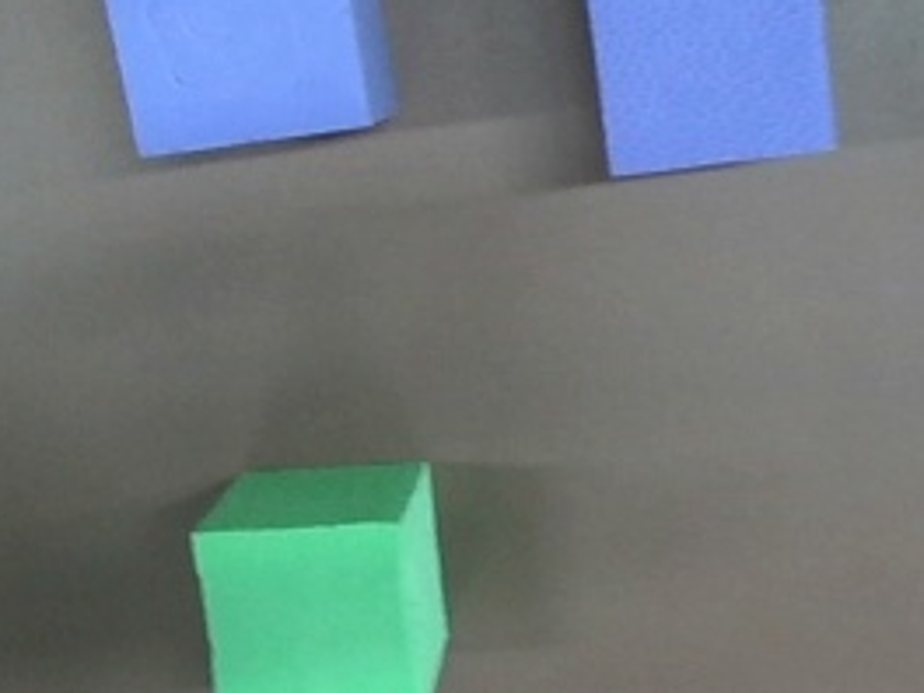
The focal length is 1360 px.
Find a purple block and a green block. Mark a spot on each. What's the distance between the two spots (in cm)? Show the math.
Purple block: at (708, 36), depth ≈ 34.9 cm
Green block: at (320, 561), depth ≈ 38.0 cm
Offset in the image plane ≈ 17.6 cm
Depth offset = 38.0 - 34.9 = 3.1 cm
Straight-line distance = √(offset in the image plane² + depth offset²) = √(17.6² + 3.1²) = 17.9 cm
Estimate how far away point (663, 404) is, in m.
0.43
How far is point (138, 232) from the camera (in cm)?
41.3
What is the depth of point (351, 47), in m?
0.34
